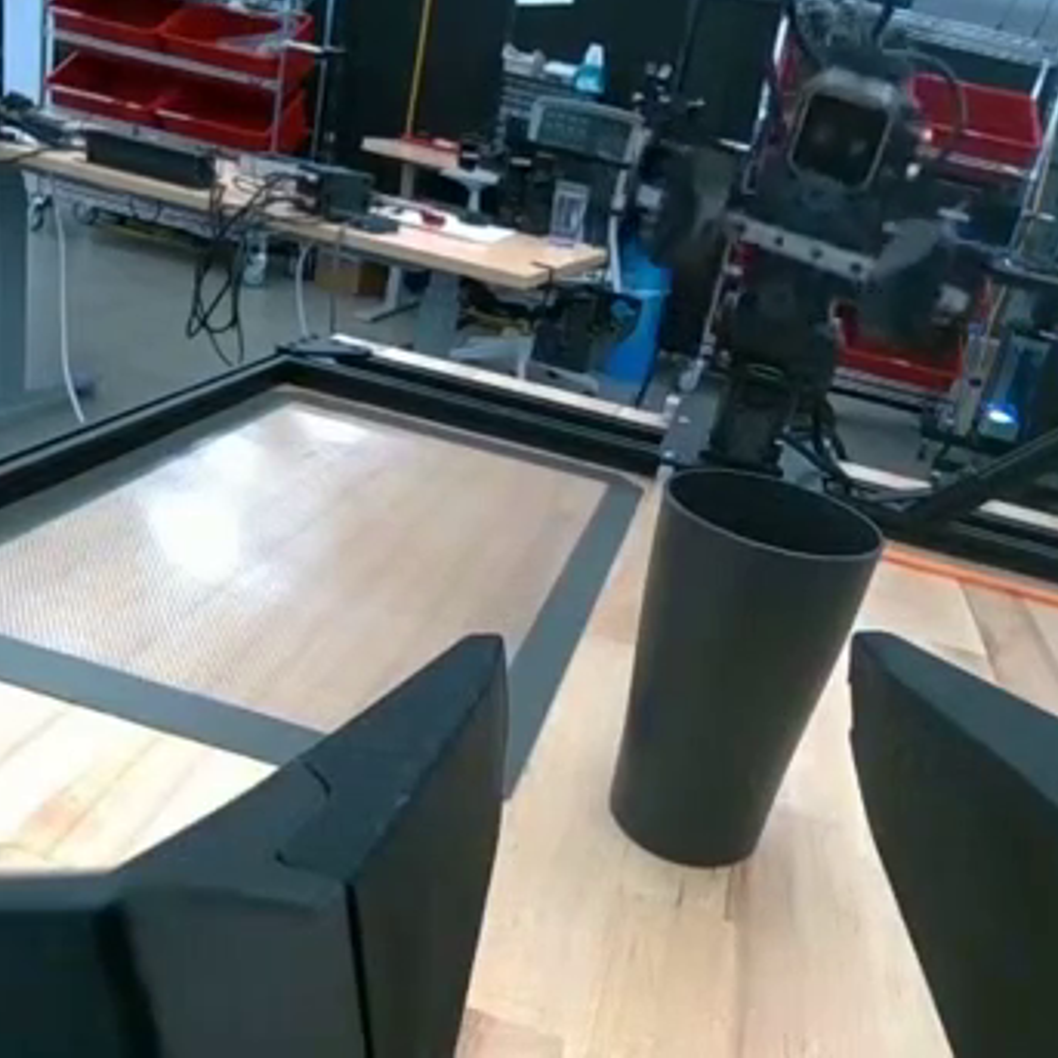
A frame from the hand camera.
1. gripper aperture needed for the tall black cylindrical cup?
about 6.4 cm
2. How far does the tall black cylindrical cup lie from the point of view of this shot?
about 30.8 cm
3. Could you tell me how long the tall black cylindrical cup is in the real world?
about 14.2 cm
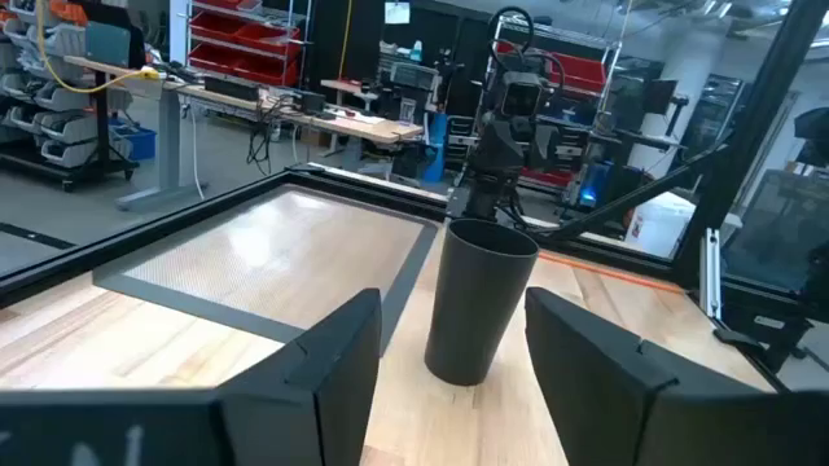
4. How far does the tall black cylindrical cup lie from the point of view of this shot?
about 30.5 cm
